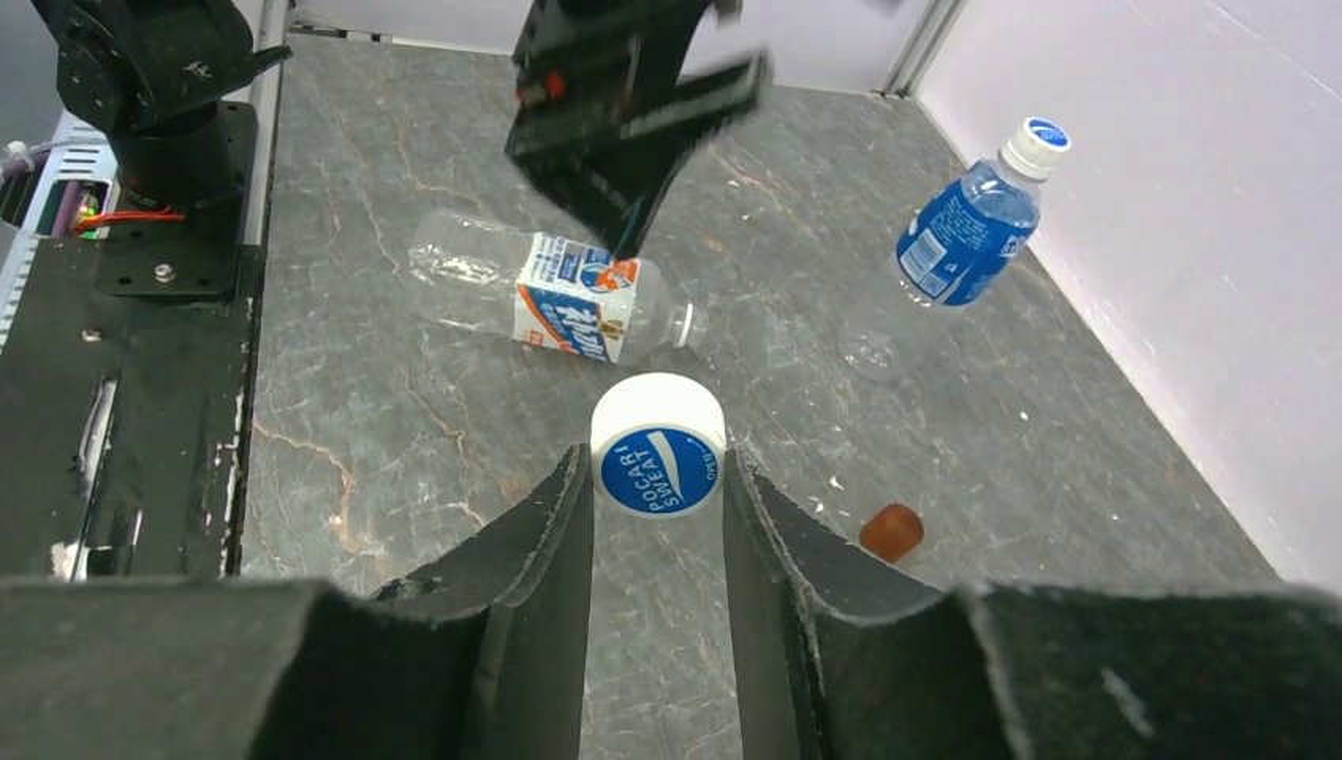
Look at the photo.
Input: If sunlight bounced off a mirror at the white cap near (659, 426) and landed on the bottle near (970, 228), which way in the frame would the reflected light travel, right or left?
Output: Right
Input: Viewed from the camera, which direction does the white cap near (659, 426) move if it trades places with the bottle near (970, 228): left or right?
Output: Right
Input: Turn the image upside down: which of the bottle near (970, 228) or the white cap near (659, 426) would now appear higher?
Output: The white cap
Input: Compared with the white cap near (659, 426), is the bottle near (970, 228) the object that calls for a wider grip from the robot hand?
Output: Yes
Input: Which of the white cap near (659, 426) or the bottle near (970, 228) would a wiper moving upward from the image's bottom border reach sooner?
Output: The white cap
Input: Would recording the width of the white cap near (659, 426) in place of the width of the bottle near (970, 228) underestimate or overestimate the true width of the bottle near (970, 228)?
Output: Underestimate
